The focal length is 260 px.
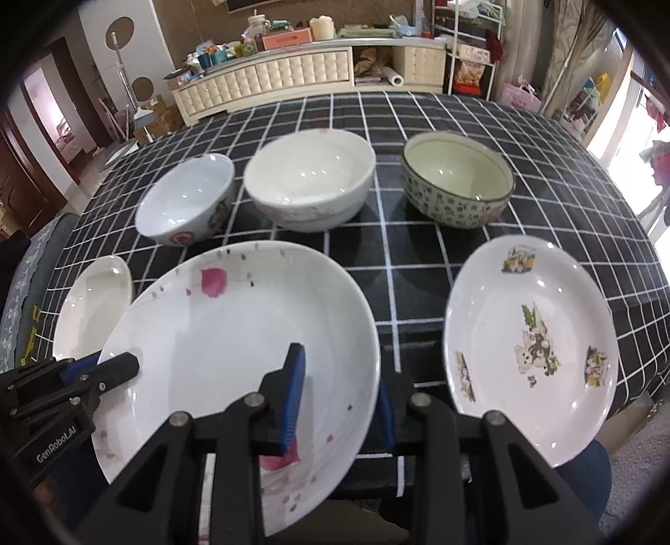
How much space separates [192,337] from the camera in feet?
0.510

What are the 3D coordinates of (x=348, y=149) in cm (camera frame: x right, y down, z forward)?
(1.1, -12.0, 20.5)

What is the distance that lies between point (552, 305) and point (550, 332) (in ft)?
0.079

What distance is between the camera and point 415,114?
0.320 m

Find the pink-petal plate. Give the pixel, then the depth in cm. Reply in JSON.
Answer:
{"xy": [235, 336], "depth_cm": 15.4}

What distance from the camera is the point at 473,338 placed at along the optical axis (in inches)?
5.97

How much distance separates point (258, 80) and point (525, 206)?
1.541m

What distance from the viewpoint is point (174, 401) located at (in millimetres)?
135

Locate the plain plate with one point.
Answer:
(94, 306)

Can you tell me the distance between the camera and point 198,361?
0.149 meters

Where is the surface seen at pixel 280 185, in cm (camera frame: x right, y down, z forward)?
(-5.0, -9.1, 21.8)

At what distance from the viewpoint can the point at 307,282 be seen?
147 mm

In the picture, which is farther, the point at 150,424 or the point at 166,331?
the point at 166,331

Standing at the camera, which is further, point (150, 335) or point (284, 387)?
point (150, 335)

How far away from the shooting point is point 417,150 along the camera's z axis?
0.197m

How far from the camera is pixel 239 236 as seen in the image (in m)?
0.224

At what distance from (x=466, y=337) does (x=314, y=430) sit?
4.29 inches

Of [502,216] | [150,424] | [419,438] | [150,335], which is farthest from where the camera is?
[502,216]

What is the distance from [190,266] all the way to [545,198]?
0.376m
